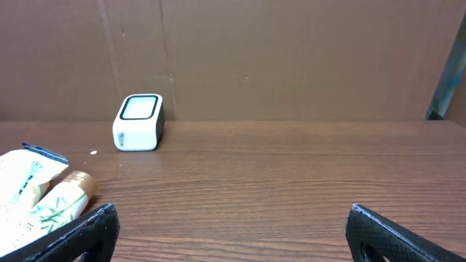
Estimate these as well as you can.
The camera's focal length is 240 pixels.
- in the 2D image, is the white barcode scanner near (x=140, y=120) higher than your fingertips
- Yes.
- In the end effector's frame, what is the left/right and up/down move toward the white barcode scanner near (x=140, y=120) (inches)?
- You'd move 8 inches left and 4 inches down.
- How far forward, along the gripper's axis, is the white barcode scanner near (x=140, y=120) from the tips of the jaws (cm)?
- I'd say 38 centimetres.
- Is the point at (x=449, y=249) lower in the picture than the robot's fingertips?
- Yes.
